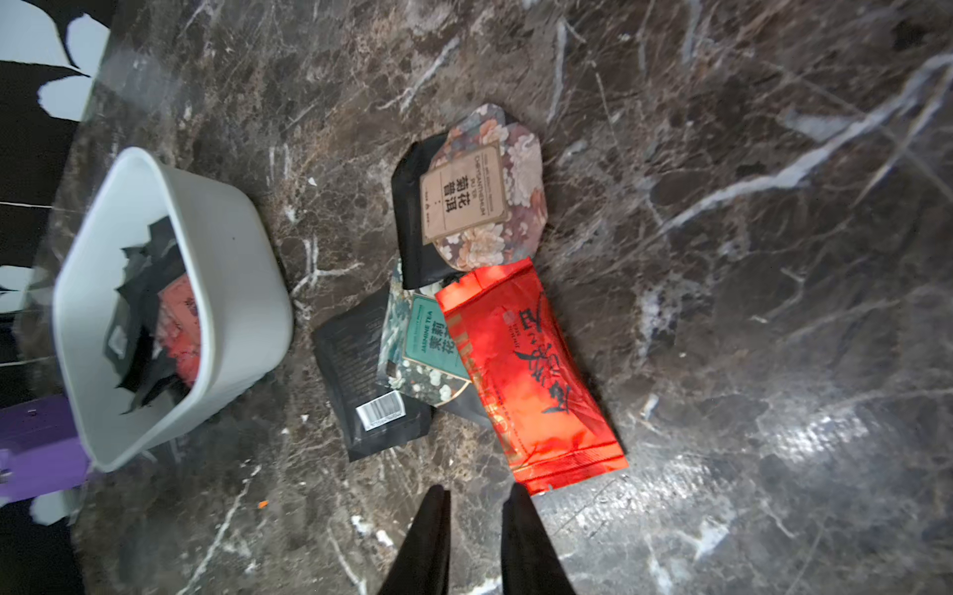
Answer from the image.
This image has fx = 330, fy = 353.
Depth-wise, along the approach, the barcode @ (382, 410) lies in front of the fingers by 10.3 cm.
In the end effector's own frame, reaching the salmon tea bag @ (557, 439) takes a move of 4.0 cm to the right, 3.6 cm down and 5.3 cm forward.
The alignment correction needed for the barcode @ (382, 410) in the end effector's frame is 5.9 cm to the left and 6.6 cm down.
